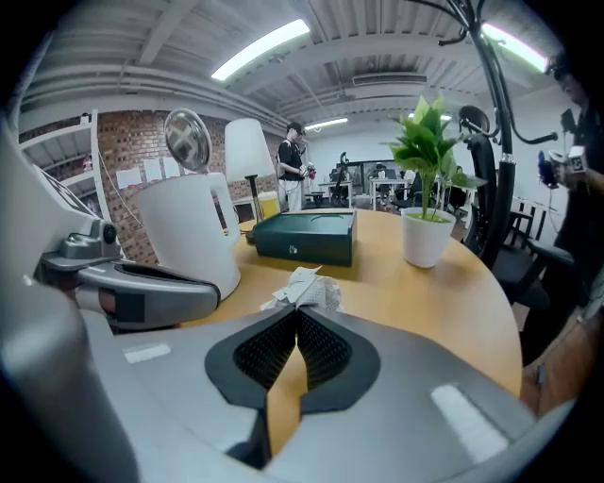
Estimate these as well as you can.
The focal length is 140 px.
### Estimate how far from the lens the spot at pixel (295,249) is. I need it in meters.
The depth of the spot at pixel (295,249) is 0.305 m.

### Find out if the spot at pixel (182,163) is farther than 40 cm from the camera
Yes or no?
No

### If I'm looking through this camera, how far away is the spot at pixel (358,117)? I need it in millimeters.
The distance between the lens and the spot at pixel (358,117) is 3464 mm.

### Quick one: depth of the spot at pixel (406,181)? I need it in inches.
The spot at pixel (406,181) appears at a camera distance of 97.7 in.

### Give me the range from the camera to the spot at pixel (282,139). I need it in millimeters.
From where the picture was taken, the spot at pixel (282,139) is about 3736 mm away.

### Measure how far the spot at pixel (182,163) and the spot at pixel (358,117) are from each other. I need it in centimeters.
Measured point to point, the spot at pixel (182,163) and the spot at pixel (358,117) are 517.1 cm apart.

